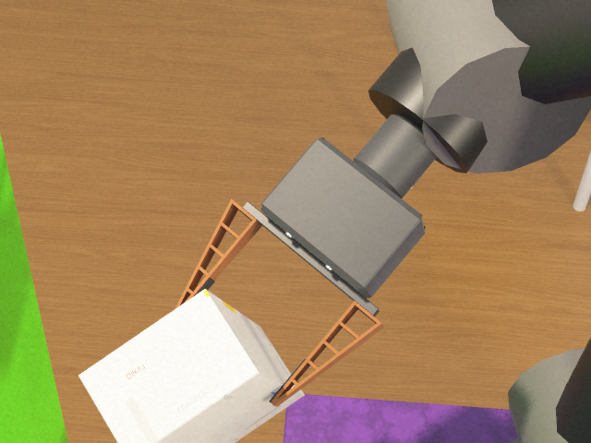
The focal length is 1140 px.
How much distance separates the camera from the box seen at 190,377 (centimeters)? 65 centimetres.
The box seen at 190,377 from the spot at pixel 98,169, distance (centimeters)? 192 centimetres.
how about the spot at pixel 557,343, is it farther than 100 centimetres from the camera Yes.
